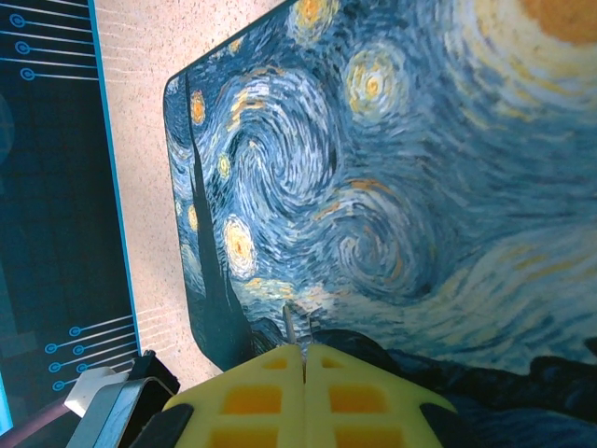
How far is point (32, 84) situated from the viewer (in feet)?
1.833

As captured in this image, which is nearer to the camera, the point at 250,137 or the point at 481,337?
the point at 481,337

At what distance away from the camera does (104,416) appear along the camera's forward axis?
0.127 m

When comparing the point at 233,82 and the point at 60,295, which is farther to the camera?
the point at 60,295

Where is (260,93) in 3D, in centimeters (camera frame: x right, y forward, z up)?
(-1.1, 10.4, 3.8)

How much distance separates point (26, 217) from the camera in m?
0.579

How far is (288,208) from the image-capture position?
10.1 cm

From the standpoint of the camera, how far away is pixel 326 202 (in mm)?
90

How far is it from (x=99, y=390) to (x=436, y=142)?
0.479 ft

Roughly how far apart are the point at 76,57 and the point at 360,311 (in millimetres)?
696

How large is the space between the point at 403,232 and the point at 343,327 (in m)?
0.031

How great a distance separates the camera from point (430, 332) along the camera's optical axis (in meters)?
0.073

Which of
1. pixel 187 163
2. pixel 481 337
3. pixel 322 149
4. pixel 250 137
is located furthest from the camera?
pixel 187 163

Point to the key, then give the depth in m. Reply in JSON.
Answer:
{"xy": [288, 324], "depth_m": 0.110}

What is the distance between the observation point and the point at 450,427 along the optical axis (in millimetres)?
56

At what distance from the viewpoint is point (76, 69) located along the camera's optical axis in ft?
1.938

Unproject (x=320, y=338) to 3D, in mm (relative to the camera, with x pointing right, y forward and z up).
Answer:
(6, 100, -30)

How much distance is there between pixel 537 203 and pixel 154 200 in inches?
17.43
